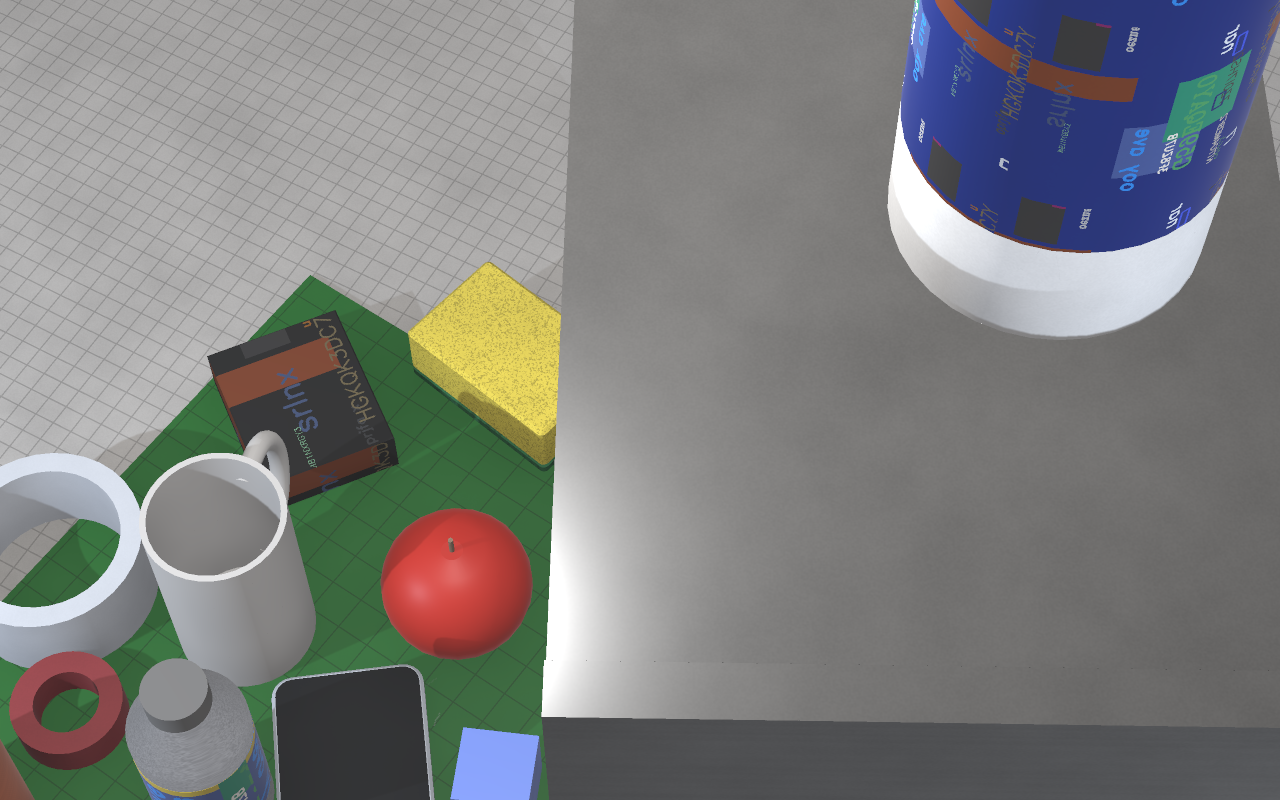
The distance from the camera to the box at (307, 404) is 1211 mm.
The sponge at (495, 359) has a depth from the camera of 1212 mm.
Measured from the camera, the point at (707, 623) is 584 mm away.
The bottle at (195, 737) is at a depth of 1032 mm.
